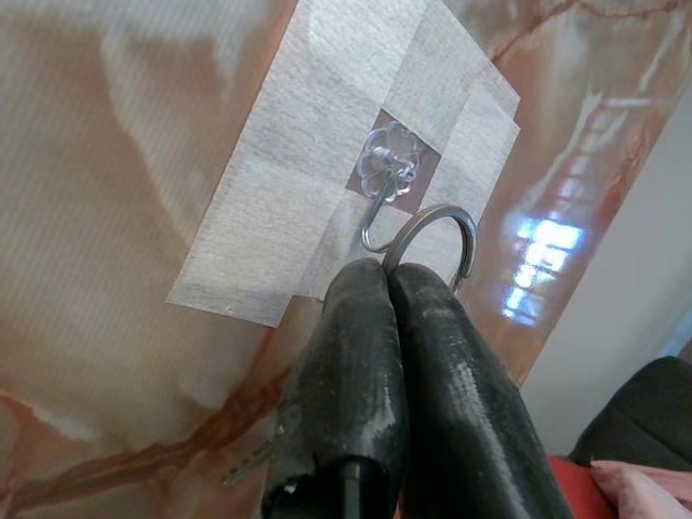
Input: The spot at <83, 98> is less than 50 millimetres from camera, true?
Output: no
Input: How far is the spot at <429, 109> from the spot at <134, 187> in millimeters?
Output: 88 millimetres
Input: Tell me if the spot at <280, 97> is nearer to the camera than 50 millimetres.
Output: no
Input: Please compare the spot at <429, 109> and the spot at <181, 94> and say which is nearer to the camera.
Output: the spot at <181, 94>
